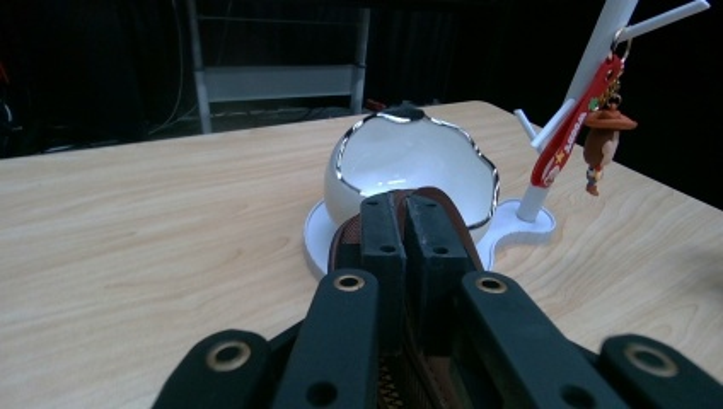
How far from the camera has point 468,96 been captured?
1449 mm

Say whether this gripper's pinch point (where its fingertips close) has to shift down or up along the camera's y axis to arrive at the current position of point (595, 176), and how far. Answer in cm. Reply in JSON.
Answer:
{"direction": "up", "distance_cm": 3.2}

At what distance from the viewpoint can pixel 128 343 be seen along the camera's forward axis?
23.5 centimetres

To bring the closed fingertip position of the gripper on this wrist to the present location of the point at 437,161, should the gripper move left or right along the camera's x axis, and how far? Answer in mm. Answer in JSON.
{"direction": "right", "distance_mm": 57}

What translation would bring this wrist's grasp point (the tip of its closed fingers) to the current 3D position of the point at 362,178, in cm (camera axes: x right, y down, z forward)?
(-0.9, -3.0, 20.1)

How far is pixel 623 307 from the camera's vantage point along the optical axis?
309mm

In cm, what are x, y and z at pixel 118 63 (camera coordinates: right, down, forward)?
(-87.5, -50.8, 132.0)

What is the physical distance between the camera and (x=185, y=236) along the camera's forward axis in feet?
1.06

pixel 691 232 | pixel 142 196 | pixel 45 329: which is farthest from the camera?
pixel 691 232

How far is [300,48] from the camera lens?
5.545ft

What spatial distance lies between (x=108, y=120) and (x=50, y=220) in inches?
56.14

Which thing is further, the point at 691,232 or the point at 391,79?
the point at 391,79

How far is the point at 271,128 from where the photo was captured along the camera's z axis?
52.0 cm

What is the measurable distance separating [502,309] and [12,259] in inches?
14.25

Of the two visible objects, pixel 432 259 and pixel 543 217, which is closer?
pixel 432 259

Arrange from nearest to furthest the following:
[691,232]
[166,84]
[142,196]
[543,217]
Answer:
[142,196], [543,217], [691,232], [166,84]

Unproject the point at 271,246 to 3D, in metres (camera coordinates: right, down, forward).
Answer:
(-0.079, 0.036, 0.324)

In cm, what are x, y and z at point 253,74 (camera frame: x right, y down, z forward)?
(-48.6, -58.7, 165.2)

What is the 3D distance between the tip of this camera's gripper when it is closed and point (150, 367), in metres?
0.20

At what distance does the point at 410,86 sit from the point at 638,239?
2.30m

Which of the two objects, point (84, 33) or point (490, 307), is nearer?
point (490, 307)

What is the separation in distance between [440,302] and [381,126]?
22.7cm

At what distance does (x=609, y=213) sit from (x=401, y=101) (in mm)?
2253

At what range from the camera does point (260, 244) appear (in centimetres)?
32.4

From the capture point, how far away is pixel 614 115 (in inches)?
11.45

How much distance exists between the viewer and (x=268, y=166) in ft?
1.43

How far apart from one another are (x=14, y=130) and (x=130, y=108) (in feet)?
1.53
